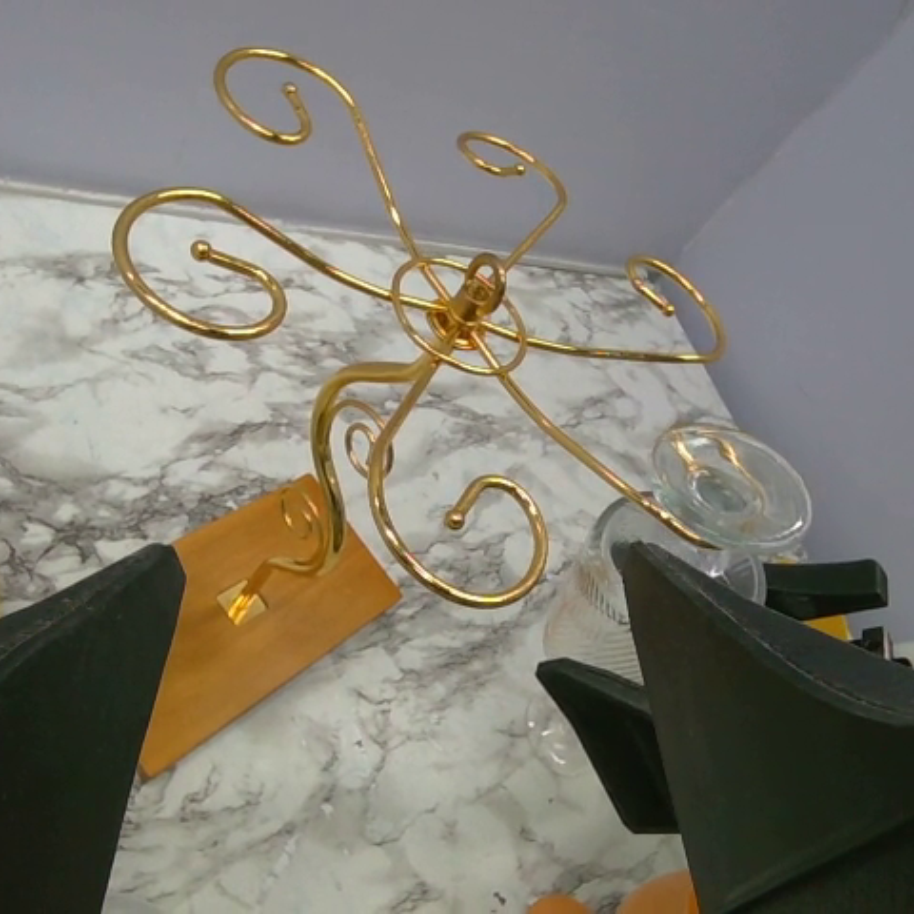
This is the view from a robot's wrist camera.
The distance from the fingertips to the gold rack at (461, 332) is 14.7 centimetres.
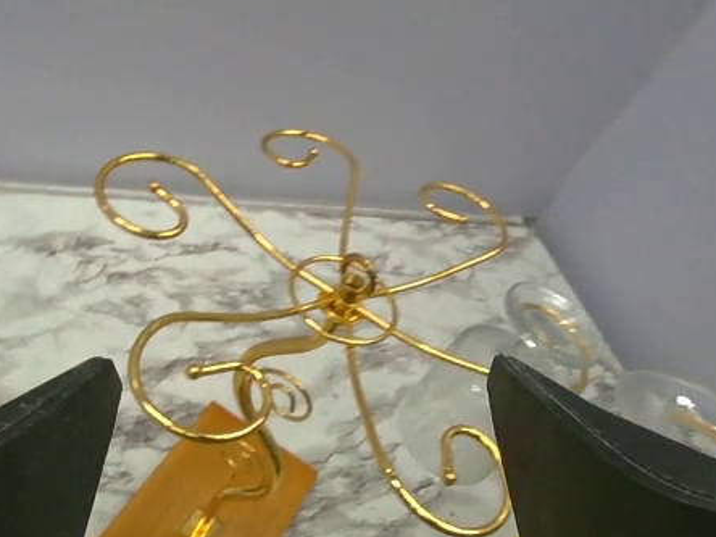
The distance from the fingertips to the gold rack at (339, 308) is 15.9 centimetres.
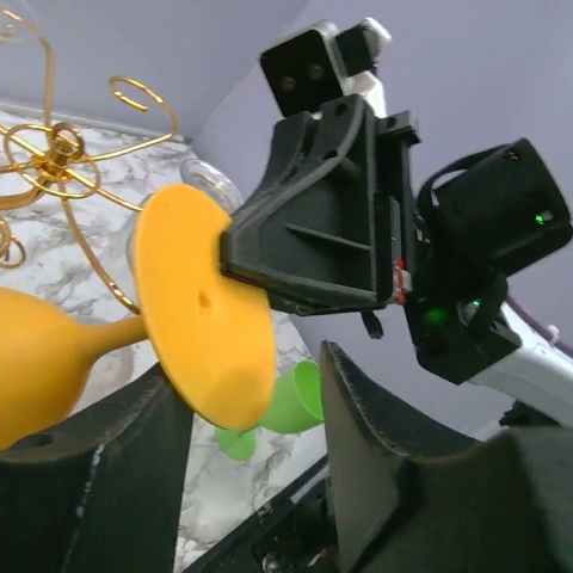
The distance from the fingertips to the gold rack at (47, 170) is 20.5 centimetres.
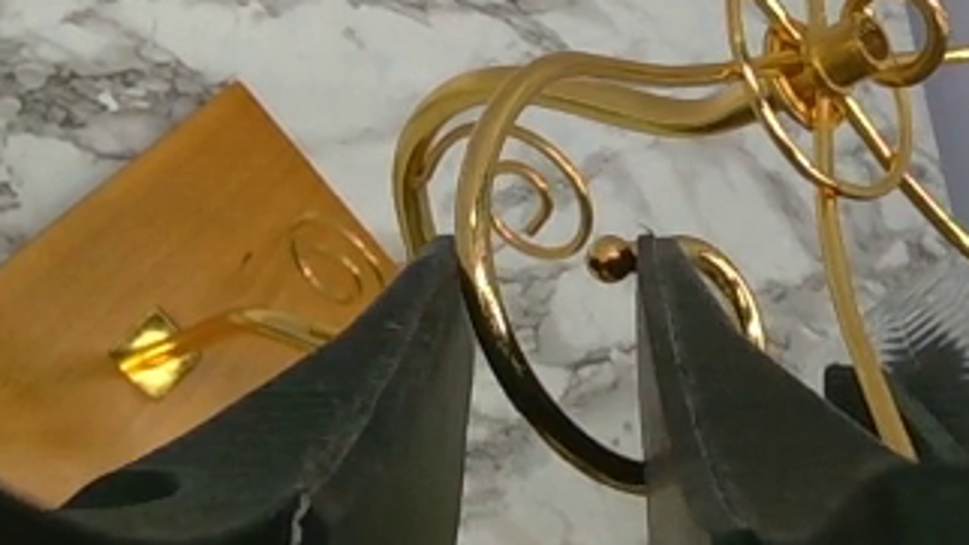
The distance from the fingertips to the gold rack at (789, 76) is 9.7 centimetres.
